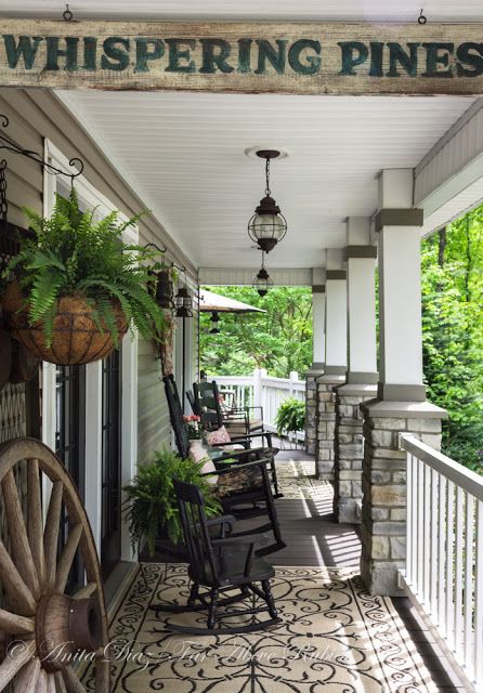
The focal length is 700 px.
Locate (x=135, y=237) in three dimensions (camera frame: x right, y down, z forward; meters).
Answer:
(-0.77, -0.79, 5.08)

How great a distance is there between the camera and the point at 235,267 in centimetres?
1100

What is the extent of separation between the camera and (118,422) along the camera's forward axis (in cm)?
490

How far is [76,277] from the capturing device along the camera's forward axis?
2.11 metres

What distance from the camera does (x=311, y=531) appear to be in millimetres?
5840

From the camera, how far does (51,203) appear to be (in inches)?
116

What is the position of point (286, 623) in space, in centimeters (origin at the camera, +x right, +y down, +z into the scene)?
(24, 150, 377)

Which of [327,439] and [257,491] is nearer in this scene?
[257,491]

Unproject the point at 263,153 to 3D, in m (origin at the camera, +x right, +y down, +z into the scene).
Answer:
(0.14, -1.18, 4.25)

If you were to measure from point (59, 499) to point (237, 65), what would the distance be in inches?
56.3

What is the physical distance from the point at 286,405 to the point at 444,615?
26.6ft

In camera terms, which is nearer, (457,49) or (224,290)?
(457,49)

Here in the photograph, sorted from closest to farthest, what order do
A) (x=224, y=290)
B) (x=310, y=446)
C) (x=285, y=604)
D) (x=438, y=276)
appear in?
(x=285, y=604) → (x=310, y=446) → (x=438, y=276) → (x=224, y=290)

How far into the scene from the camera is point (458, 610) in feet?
10.0

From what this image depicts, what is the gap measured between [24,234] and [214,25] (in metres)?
1.04

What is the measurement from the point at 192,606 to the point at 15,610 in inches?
85.1

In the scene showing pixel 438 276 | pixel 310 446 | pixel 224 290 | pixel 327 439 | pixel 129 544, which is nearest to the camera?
pixel 129 544

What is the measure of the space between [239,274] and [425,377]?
3.70 meters

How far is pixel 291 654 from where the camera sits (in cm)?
338

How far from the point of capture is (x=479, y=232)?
1499 centimetres

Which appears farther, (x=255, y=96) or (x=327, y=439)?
(x=327, y=439)

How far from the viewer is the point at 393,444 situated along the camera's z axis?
168 inches

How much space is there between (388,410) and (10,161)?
2.69 meters
